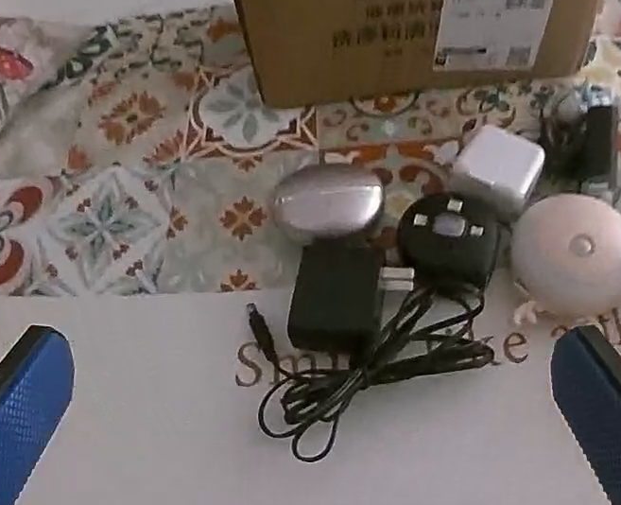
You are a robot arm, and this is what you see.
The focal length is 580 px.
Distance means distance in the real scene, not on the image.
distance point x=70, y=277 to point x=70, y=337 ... 42 mm
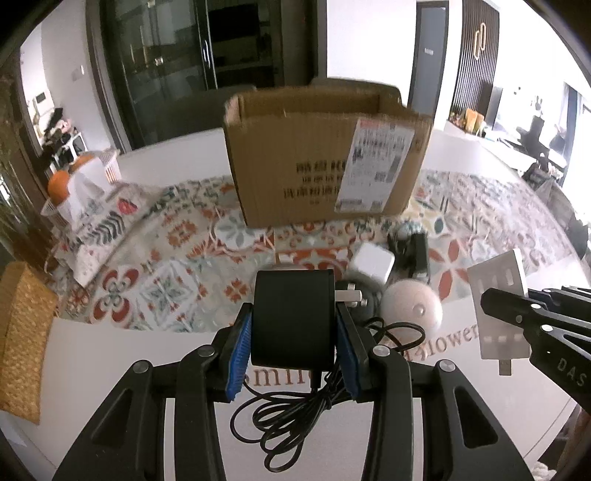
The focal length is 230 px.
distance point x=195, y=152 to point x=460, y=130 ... 2688 mm
